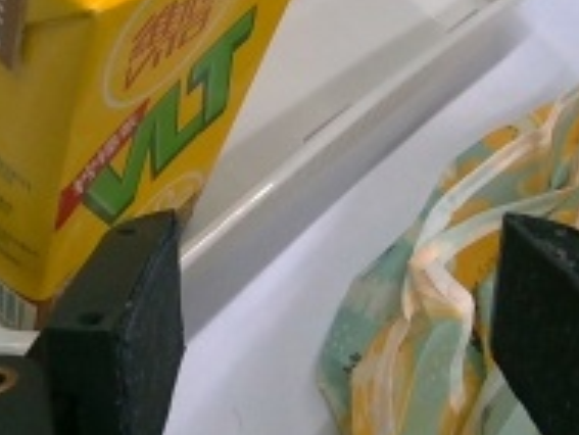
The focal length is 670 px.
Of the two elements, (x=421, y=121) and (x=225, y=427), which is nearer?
(x=225, y=427)

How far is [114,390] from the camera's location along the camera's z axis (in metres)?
0.072

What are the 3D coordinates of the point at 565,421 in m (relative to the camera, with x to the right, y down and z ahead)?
(0.034, 0.025, 0.082)

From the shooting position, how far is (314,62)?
0.890 ft

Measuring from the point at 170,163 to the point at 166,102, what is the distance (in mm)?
28

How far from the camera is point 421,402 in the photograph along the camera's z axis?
0.160 metres

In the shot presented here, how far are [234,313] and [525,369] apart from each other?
0.116 metres

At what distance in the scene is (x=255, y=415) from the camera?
0.598 ft

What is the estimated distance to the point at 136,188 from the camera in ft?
0.498

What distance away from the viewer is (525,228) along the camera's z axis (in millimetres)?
94

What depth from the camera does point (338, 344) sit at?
19.0 cm

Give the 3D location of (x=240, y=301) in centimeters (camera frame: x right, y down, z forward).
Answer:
(-1.5, 2.6, 20.1)

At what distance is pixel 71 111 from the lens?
0.105 meters

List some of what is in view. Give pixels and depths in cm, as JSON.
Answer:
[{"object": "yellow juice carton", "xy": [84, 71], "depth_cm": 9.9}]

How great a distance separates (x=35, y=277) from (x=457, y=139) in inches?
7.57

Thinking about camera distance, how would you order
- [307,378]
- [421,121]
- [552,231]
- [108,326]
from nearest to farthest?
[108,326] → [552,231] → [307,378] → [421,121]

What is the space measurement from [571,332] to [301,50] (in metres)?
0.211

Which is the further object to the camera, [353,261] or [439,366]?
[353,261]
